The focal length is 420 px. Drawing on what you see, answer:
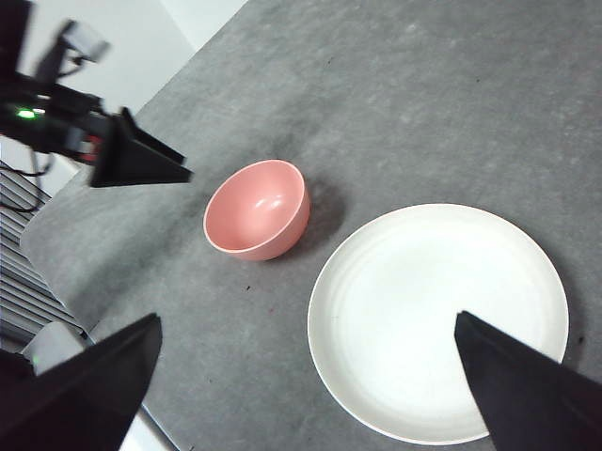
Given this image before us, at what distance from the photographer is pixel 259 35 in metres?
0.788

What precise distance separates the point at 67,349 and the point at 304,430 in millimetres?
337

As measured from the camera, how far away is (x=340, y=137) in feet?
1.763

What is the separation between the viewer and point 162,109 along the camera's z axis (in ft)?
2.549

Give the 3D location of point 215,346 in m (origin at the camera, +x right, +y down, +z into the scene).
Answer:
(-0.094, 0.124, 0.432)

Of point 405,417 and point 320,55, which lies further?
point 320,55

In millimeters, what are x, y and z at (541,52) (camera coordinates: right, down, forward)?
(262, -194, 478)

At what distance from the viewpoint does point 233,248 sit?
0.461 meters

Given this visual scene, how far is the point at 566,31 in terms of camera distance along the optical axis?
1.577 ft

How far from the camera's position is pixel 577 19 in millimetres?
484

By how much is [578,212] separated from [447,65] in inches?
10.22

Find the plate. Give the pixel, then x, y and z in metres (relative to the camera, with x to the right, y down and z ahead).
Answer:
(439, 320), at (0.109, 0.080, 0.352)

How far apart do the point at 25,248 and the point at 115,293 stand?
0.265 meters

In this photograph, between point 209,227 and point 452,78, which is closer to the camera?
point 209,227

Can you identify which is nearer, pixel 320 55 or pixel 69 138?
pixel 69 138

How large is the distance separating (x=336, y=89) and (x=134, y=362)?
1.789 feet

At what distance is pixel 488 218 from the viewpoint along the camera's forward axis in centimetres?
36.6

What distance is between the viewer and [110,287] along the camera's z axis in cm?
55.0
